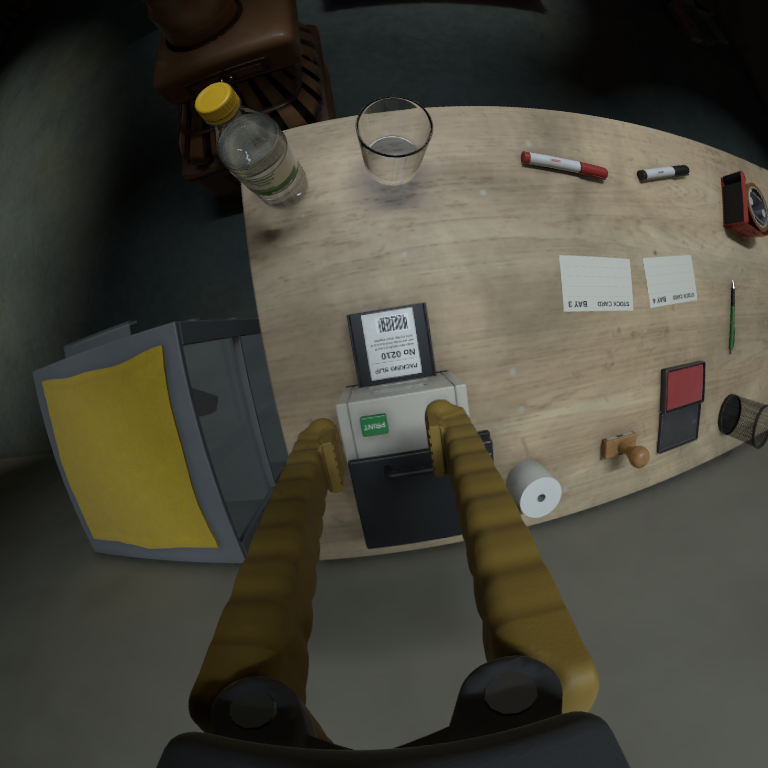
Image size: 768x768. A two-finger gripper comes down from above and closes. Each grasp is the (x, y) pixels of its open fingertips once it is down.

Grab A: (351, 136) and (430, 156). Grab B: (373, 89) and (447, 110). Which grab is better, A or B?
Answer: A

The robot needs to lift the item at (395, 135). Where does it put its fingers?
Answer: [[356, 158], [428, 163]]

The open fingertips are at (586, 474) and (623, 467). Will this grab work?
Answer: No

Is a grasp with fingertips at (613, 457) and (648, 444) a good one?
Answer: Yes

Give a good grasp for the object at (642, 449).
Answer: [[621, 458], [641, 443]]

